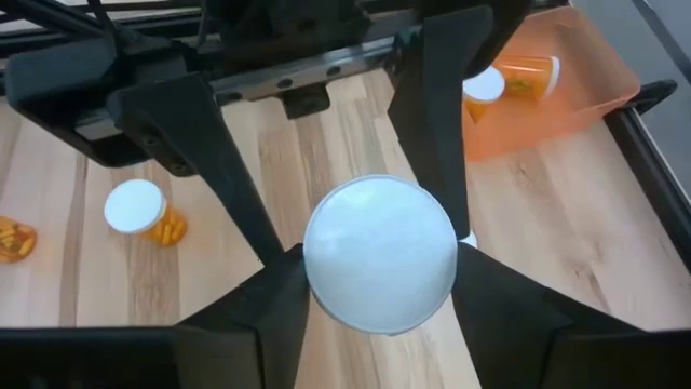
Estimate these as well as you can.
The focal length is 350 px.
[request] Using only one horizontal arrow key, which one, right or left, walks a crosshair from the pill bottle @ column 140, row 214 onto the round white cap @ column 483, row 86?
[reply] right
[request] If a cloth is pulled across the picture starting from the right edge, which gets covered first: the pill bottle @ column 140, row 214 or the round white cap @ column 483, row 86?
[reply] the round white cap
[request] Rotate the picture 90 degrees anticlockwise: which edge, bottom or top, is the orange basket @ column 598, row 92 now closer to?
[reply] top
